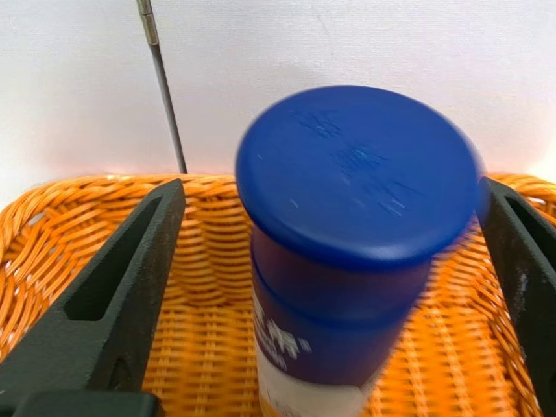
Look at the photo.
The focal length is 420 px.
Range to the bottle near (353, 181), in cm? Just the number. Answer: 8.6
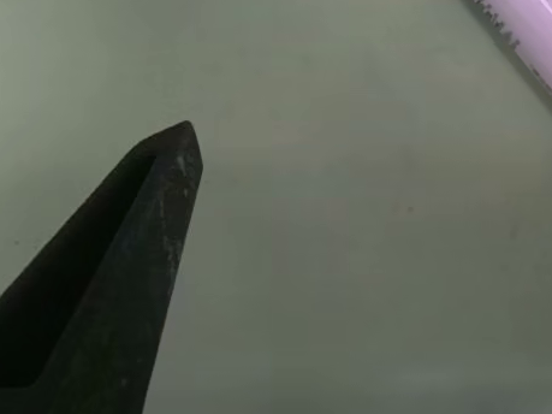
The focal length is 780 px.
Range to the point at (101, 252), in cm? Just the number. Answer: 9.7
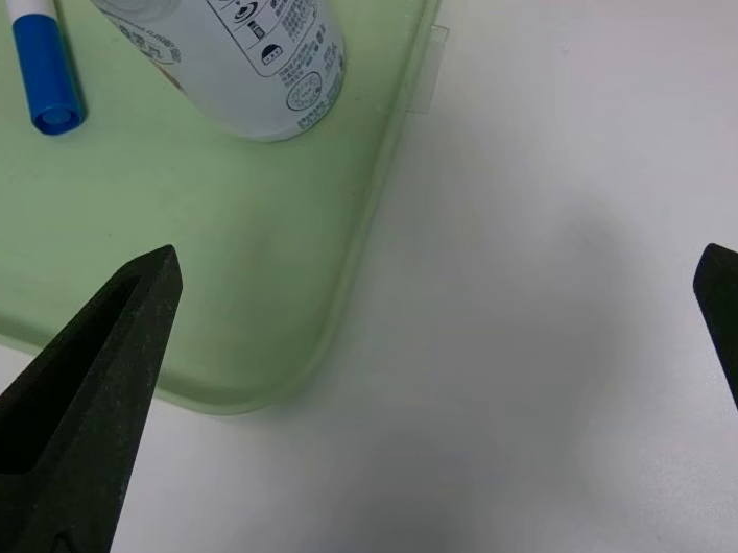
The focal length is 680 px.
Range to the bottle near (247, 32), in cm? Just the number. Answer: 16.2
